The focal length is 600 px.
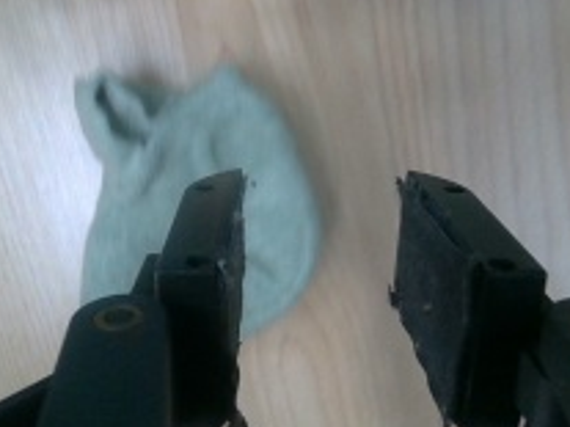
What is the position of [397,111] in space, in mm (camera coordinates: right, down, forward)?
(36, -32, 190)

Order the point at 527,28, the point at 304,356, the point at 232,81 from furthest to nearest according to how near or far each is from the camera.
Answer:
the point at 304,356 → the point at 527,28 → the point at 232,81

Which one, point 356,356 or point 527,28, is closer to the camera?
point 527,28

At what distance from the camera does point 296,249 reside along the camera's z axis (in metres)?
0.173

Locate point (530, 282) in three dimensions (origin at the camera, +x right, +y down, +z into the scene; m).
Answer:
(0.030, 0.008, 0.074)

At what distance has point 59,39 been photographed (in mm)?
181

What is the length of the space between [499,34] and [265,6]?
7.3 centimetres

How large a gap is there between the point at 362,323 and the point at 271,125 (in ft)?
0.258

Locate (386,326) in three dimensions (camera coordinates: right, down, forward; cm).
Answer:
(3.4, 3.8, 20.6)

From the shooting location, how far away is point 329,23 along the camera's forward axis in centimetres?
18.3

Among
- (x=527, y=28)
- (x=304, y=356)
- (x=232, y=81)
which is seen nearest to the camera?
(x=232, y=81)

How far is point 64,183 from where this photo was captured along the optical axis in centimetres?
19.0

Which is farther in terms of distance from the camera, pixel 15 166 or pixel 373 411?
pixel 373 411

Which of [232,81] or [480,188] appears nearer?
[232,81]

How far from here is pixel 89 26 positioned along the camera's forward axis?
180 mm

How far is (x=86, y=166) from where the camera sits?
189mm

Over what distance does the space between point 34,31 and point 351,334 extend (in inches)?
5.58

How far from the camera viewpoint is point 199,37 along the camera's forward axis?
0.182 metres

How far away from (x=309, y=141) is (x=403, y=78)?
3.5 cm

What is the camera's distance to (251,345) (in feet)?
0.673

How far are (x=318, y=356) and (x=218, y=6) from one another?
120 mm

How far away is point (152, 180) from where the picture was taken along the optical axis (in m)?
0.169
